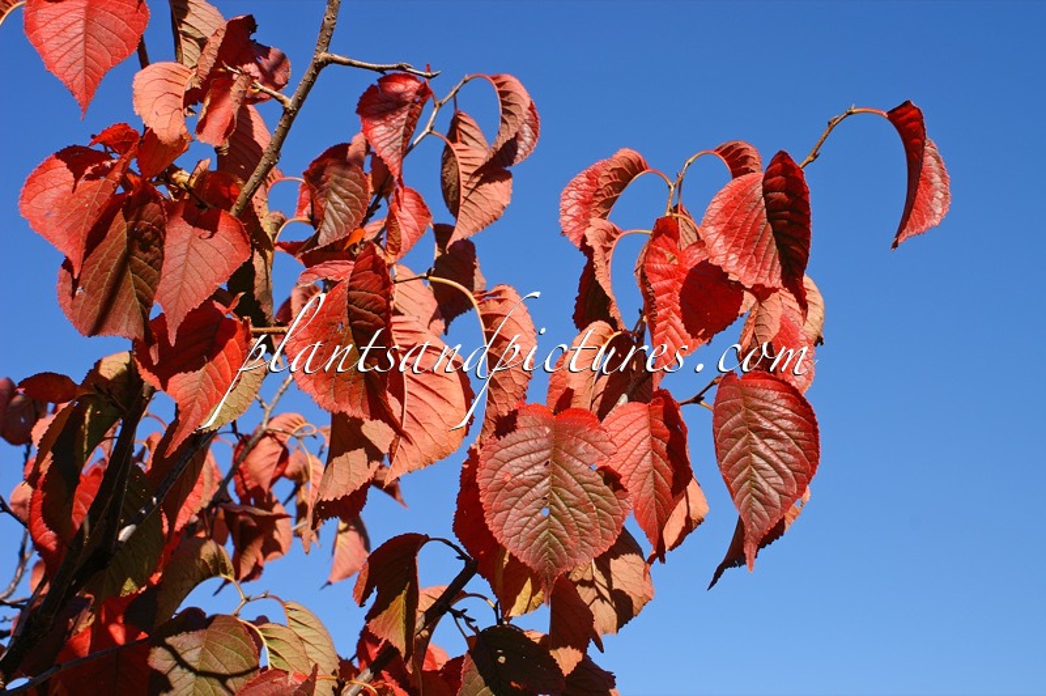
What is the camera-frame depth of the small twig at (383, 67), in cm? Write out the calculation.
Edge pixels: (313, 58), (439, 73)
Real span parallel to the image plane ≈ 7.6 cm
Span in pixels = sqrt((439 - 313)^2 + (73 - 58)^2) = 127 px
Focal length ≈ 1510 px
Depth = focal length * real span / span in pixels = 1510 * 7.6 / 127 = 90.4 cm
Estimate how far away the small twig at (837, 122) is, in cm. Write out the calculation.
Edge pixels: (799, 164), (882, 109)
Real span parallel to the image plane ≈ 6.5 cm
Span in pixels = sqrt((882 - 799)^2 + (164 - 109)^2) = 100 px
Depth = focal length * real span / span in pixels = 1510 * 6.5 / 100 = 98.2 cm
